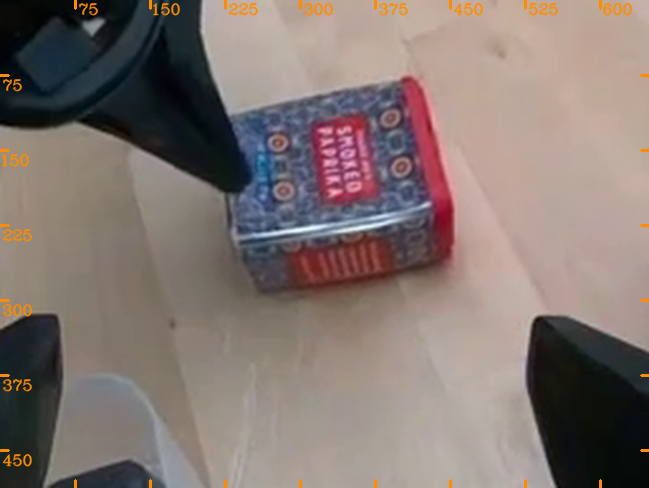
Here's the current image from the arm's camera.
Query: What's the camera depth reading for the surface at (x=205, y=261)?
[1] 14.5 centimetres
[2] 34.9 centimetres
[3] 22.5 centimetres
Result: [2] 34.9 centimetres
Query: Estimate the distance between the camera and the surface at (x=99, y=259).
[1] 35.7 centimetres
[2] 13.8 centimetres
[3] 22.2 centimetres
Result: [1] 35.7 centimetres
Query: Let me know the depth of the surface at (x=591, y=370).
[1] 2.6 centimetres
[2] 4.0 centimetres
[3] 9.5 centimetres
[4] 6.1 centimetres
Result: [3] 9.5 centimetres
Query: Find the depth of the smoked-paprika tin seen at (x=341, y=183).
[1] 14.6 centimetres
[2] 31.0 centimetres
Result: [2] 31.0 centimetres
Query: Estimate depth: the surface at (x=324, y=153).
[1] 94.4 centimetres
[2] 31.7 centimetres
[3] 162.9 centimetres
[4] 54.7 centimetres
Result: [2] 31.7 centimetres
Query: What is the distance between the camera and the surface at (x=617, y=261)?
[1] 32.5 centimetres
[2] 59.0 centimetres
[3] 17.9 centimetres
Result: [1] 32.5 centimetres
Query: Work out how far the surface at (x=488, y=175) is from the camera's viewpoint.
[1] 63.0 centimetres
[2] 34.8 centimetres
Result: [2] 34.8 centimetres
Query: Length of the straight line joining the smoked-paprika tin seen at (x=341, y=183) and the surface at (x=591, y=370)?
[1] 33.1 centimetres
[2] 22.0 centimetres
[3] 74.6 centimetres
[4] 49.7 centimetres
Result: [2] 22.0 centimetres
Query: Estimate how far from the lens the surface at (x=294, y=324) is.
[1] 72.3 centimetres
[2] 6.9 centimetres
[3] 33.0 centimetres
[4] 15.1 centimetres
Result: [3] 33.0 centimetres
